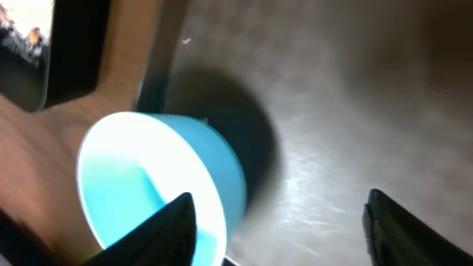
Q: Camera view: the light blue bowl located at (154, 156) left or right of the gripper?
A: left
Q: What's the depth to the light blue bowl? (Unit: mm)
A: 215
